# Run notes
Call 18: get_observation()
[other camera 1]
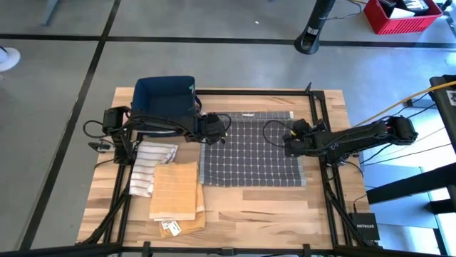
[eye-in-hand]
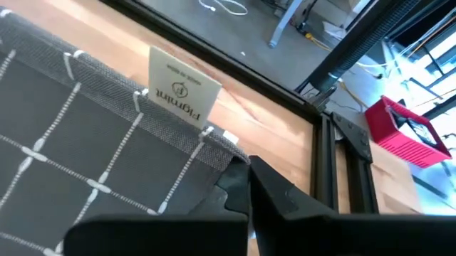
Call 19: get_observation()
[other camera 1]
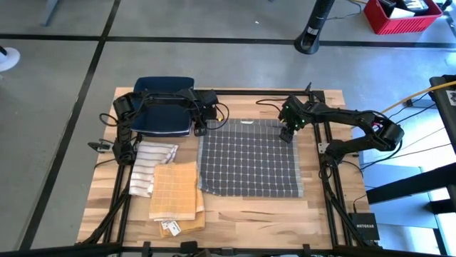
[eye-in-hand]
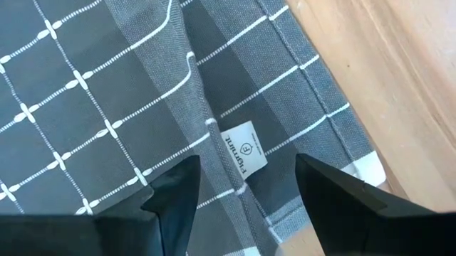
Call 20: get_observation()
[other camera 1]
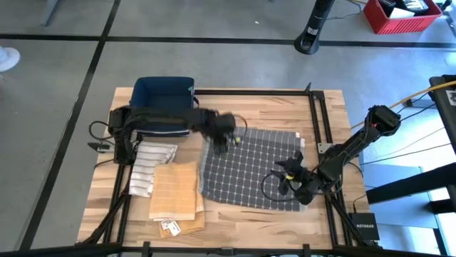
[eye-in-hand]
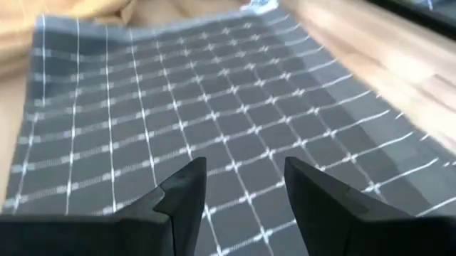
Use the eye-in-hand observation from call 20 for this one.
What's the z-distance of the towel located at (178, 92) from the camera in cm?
26 cm.
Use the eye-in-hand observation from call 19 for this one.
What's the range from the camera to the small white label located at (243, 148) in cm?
12 cm.
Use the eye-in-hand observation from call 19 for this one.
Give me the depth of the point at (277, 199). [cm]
12 cm.
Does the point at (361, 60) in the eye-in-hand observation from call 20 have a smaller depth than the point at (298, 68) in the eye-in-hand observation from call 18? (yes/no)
Yes.
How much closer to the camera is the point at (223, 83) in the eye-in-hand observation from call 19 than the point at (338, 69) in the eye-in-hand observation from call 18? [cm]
119 cm.
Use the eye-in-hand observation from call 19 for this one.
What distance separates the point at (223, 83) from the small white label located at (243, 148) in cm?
4 cm.
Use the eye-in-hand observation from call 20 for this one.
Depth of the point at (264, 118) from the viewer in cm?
24 cm.
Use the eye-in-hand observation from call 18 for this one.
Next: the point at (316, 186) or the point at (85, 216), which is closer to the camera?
The point at (85, 216).
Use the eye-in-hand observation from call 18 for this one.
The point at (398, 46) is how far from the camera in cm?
361 cm.
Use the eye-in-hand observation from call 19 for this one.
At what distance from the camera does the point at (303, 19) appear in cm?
12 cm.
